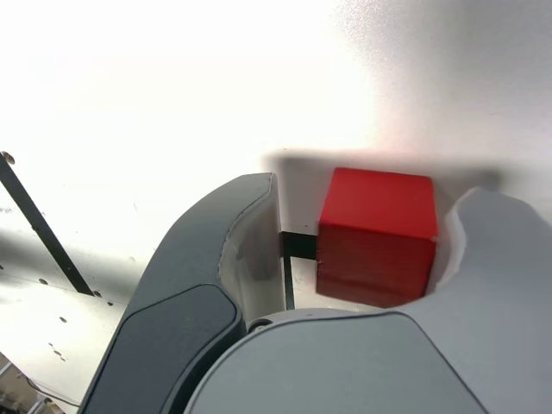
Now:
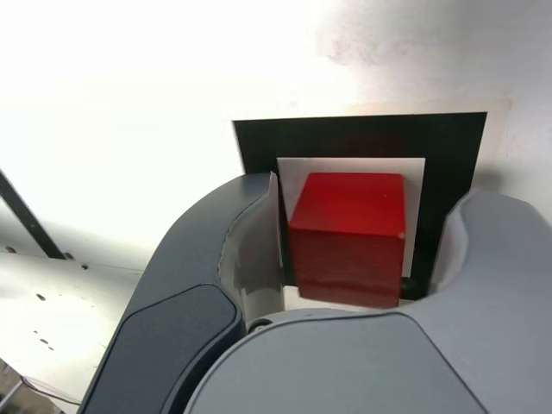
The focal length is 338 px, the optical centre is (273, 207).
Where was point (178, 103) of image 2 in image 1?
hidden
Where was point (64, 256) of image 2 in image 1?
[92, 293]
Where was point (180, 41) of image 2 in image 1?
[221, 169]
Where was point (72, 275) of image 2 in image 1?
[97, 308]
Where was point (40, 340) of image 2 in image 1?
[54, 351]
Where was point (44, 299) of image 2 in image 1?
[65, 321]
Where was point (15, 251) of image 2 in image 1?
[47, 283]
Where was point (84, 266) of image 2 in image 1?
[110, 303]
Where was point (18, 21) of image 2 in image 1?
[89, 134]
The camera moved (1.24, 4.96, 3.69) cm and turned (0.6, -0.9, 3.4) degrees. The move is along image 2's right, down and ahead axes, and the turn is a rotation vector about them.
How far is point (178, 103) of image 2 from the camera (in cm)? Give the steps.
Match in image 1: hidden, so can't triangulate
Depth by eye ~ 14.9 cm
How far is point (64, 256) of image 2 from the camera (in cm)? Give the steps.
Match in image 1: (92, 293)
Lens distortion: small
Corrected for the turn = (92, 293) rotated by (-0.6, 0.9, -3.4) degrees = (104, 306)
Parallax in y = 306 - 256 = 50 px
Pixels from centre = 306 - 207 = 99 px
Depth = (focal length * move down - pixels from centre * move ahead) / parallax = (338 * 4.96 - 99 * 3.69) / 50 = (1676.48 - 365.31) / 50 = 1311.17 / 50 = 26.2 cm
